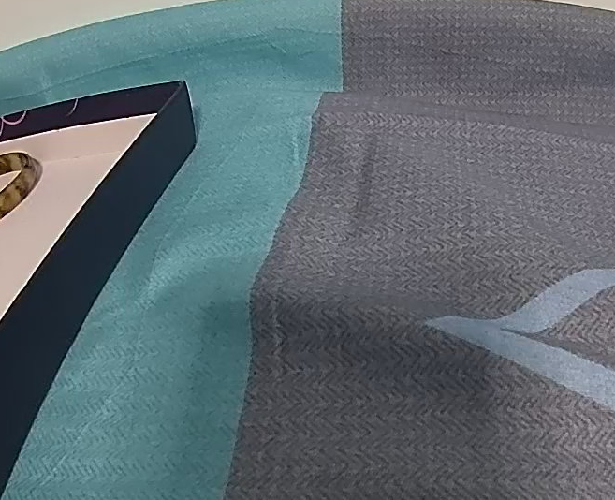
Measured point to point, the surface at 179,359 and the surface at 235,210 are 6.7 centimeters apart.
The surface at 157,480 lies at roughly 12.5 centimeters from the camera.
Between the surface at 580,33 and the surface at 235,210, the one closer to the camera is the surface at 235,210.
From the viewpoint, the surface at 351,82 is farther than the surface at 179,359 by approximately 15.1 centimeters.
